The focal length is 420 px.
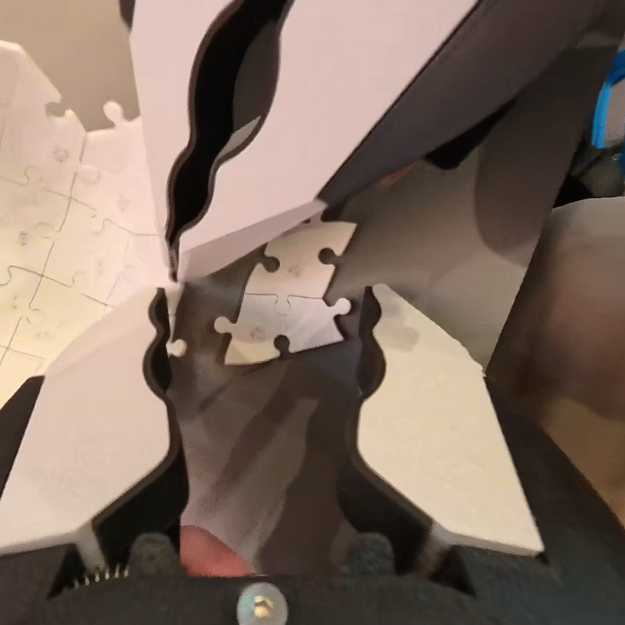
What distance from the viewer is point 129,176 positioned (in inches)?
5.23

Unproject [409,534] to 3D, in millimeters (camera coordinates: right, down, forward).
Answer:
(14, 35, 66)

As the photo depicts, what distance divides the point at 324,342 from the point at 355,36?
0.091 m

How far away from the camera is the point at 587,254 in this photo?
0.538 ft

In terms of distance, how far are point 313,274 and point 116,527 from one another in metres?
0.102

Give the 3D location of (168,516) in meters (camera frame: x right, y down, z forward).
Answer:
(-0.026, 0.036, 0.070)

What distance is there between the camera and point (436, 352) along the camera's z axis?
99 mm

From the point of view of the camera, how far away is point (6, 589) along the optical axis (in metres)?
0.049

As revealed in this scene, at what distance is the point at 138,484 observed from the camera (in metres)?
0.063

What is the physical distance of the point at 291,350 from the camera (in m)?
0.143

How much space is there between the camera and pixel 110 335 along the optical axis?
0.314ft

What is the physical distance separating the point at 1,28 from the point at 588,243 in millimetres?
237

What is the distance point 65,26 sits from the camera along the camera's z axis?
0.495 ft

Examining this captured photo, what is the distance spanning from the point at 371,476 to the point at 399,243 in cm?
9.6

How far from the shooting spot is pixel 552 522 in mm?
66

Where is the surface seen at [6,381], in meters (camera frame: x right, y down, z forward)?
(-0.093, 0.021, 0.115)
